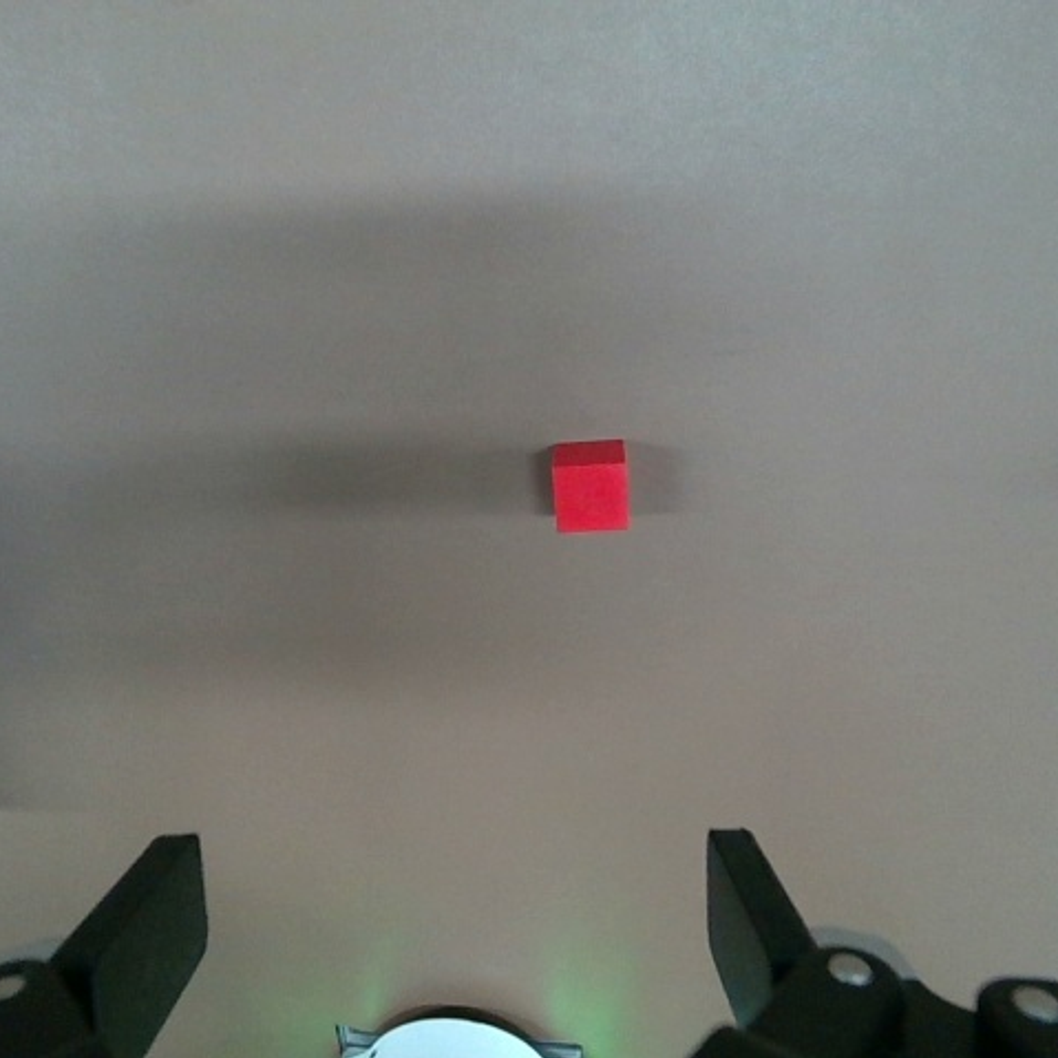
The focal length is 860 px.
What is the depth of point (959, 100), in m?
0.36
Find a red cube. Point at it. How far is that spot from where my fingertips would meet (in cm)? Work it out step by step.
Where the fingertips would meet: pixel (456, 844), depth ≈ 16.4 cm
Red cube: pixel (588, 469), depth ≈ 40.8 cm
Ahead = object depth − fingertip depth = 40.8 − 16.4 = 24.4 cm
Right of the fingertips ≈ 4.7 cm
Down from the fingertips ≈ -9.0 cm
Straight-line distance = √(ahead² + right² + down²) = √(24.4² + 4.7² + (-9.0)²) = 26.4 cm
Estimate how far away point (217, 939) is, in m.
0.62
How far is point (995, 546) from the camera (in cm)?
44.4
